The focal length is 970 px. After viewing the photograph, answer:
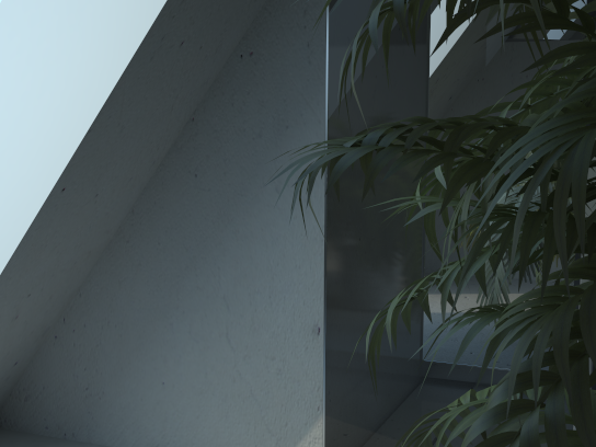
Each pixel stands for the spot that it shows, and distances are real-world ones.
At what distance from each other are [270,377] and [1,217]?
766 mm

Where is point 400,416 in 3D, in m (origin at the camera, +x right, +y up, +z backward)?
(0.24, -0.45, -2.30)

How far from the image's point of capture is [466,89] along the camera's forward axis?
85.0 inches

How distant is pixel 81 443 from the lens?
2.63 metres

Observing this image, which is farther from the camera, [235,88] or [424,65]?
[235,88]

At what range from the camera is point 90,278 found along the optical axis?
2.56 m

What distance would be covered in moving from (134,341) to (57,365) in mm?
262

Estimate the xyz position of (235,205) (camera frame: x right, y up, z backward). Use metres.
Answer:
(-0.16, 0.04, -2.39)

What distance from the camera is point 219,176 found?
2393 mm

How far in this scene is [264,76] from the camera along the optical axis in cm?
232

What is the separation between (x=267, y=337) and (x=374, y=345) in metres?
1.27

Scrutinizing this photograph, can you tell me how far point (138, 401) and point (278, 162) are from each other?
76 centimetres

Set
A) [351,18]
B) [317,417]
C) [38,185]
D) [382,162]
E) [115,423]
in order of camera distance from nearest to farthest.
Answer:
[382,162] → [38,185] → [351,18] → [317,417] → [115,423]

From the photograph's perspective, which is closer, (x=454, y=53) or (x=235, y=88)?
(x=454, y=53)

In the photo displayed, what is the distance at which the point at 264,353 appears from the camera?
241 centimetres

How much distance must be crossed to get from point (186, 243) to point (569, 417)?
1.53 meters

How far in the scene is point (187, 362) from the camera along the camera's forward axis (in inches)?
97.9

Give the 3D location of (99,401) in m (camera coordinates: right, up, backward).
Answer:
(-0.54, -0.48, -2.60)

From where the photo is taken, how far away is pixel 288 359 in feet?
7.82

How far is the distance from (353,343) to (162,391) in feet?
1.80

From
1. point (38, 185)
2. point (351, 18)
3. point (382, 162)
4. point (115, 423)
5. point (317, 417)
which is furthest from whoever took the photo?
point (115, 423)

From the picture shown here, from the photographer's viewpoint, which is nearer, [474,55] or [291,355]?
[474,55]

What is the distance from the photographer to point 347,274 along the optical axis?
2.30m
